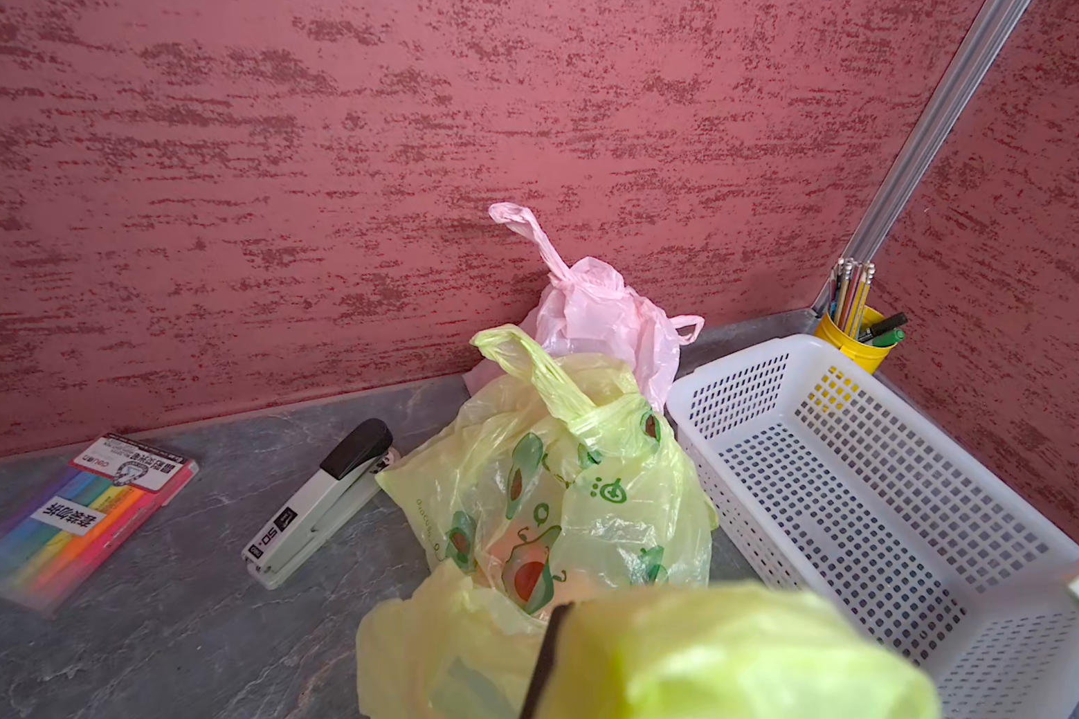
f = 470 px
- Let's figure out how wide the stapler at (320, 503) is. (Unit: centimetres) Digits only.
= 5.3
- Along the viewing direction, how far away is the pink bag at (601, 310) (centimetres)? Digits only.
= 44.7
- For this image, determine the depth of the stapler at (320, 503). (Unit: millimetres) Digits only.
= 405
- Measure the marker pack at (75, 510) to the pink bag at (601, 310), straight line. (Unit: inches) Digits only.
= 18.8
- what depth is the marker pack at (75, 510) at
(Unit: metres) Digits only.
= 0.392
